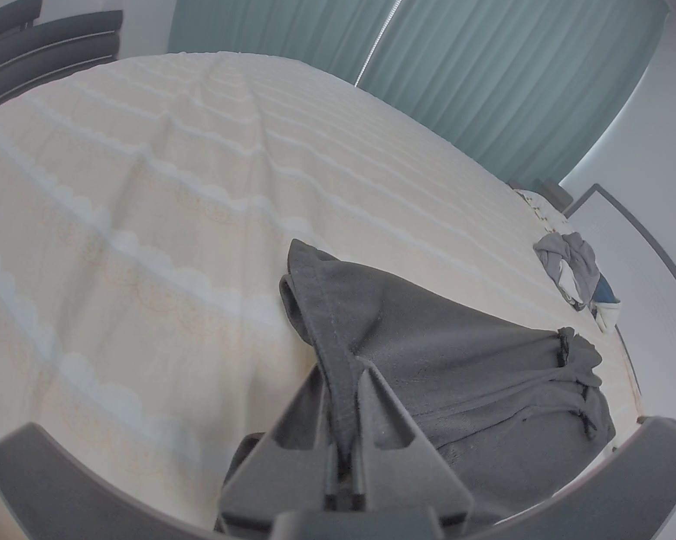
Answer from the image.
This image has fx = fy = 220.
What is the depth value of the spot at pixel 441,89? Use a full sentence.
The estimated depth of the spot at pixel 441,89 from the camera is 106.1cm.
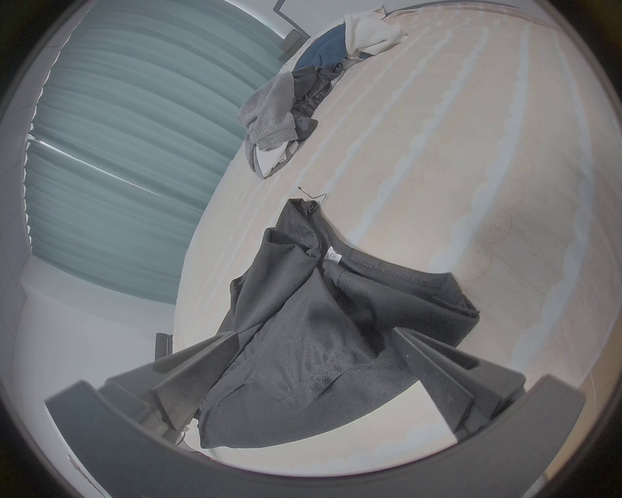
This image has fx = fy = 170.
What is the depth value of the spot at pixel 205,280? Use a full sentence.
The estimated depth of the spot at pixel 205,280 from the camera is 48.5cm.
